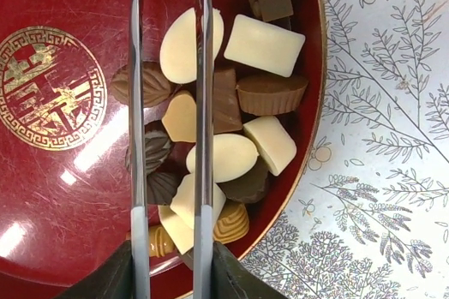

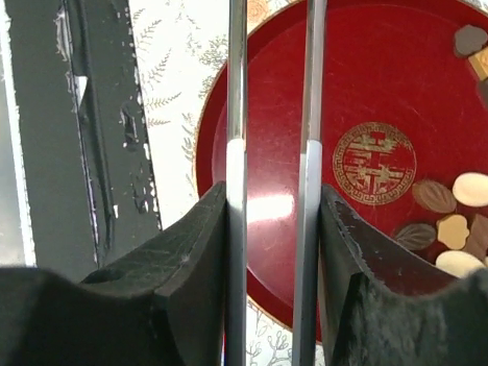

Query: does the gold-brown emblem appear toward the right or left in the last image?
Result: right
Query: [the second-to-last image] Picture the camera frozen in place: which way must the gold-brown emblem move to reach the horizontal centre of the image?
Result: right
